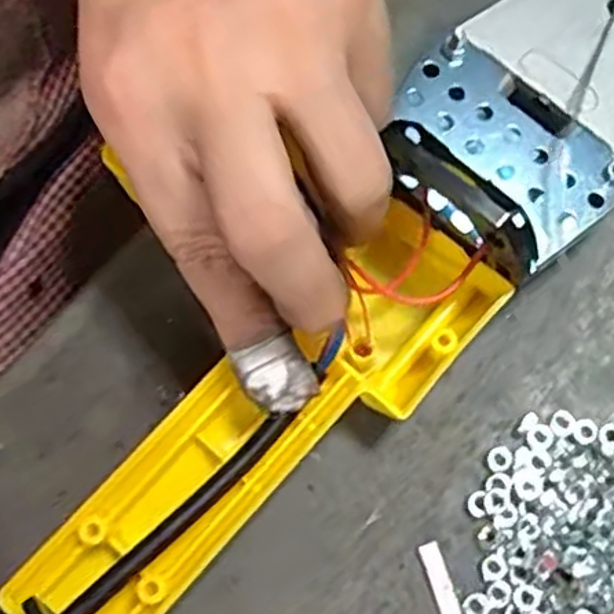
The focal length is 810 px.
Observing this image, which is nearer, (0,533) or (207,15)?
(207,15)

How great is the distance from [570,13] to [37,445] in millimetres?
201

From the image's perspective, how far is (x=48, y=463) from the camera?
23.7 cm

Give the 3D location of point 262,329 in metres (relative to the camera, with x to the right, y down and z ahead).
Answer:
(-0.011, 0.006, 0.204)

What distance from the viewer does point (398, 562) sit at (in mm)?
221

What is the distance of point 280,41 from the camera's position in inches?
6.90

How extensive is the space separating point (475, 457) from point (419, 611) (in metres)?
0.04

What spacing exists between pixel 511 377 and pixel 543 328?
0.02 m

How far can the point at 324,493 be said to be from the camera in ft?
0.75

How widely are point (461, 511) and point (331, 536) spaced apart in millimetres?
37

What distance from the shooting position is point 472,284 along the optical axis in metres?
0.23

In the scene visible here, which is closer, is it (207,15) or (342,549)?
(207,15)

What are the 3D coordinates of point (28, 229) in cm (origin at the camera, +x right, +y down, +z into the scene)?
(-11.2, -3.2, 34.0)

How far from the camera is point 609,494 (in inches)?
8.41

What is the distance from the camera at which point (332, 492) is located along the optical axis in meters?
0.23

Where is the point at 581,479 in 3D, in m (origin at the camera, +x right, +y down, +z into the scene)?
(0.076, 0.048, 0.218)

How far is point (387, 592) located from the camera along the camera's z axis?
0.22 m

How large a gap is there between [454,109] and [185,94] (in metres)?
0.09

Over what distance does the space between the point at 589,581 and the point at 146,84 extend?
0.17m

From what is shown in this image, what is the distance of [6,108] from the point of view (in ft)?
0.93
